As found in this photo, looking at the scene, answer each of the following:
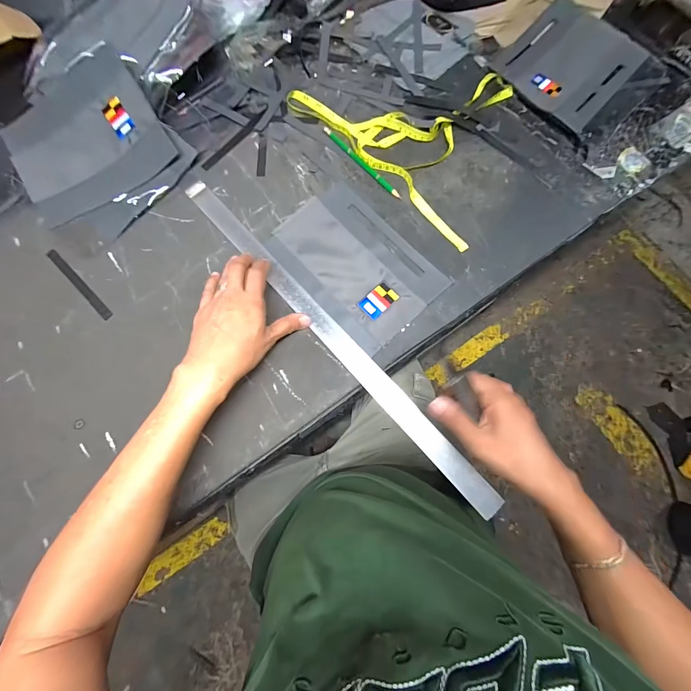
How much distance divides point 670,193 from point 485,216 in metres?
1.59

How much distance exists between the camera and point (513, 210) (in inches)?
17.99

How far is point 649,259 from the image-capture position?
1467 millimetres

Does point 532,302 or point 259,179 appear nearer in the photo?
point 259,179

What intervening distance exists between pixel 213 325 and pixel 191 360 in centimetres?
4.3

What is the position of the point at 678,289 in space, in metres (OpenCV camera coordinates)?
(1.520, -0.254, 1.443)

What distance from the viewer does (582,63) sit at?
0.54m

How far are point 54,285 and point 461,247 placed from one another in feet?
1.84

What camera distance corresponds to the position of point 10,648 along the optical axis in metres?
0.23

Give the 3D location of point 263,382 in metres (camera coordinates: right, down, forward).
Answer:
(-0.102, 0.047, 0.395)

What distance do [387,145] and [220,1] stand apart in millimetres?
371

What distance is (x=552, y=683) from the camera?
166mm

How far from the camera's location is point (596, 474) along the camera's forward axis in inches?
46.70

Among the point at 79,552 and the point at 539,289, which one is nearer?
the point at 79,552

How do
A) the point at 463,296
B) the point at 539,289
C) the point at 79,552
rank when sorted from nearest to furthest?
1. the point at 79,552
2. the point at 463,296
3. the point at 539,289

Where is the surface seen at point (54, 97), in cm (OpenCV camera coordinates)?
(-43.2, -36.9, 47.0)

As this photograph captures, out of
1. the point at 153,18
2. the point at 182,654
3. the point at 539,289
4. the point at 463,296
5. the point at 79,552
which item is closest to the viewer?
the point at 79,552

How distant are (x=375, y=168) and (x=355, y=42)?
0.25 metres

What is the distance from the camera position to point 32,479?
375 millimetres

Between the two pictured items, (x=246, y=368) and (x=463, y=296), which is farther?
(x=463, y=296)

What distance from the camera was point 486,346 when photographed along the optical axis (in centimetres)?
132.1

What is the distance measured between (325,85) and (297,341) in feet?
1.41

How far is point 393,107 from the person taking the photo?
497 mm
